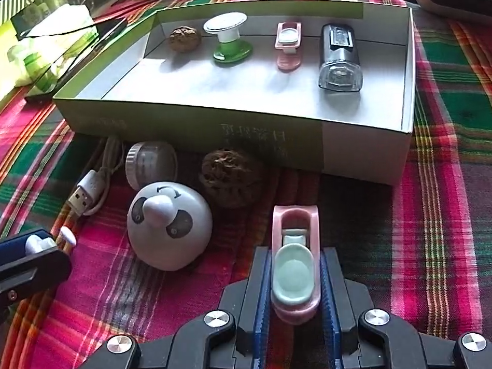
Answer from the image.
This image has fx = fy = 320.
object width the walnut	2.9cm.
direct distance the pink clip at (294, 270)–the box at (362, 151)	6.0cm.
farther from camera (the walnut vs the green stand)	The green stand.
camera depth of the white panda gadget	12.9cm.
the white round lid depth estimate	14.8cm.
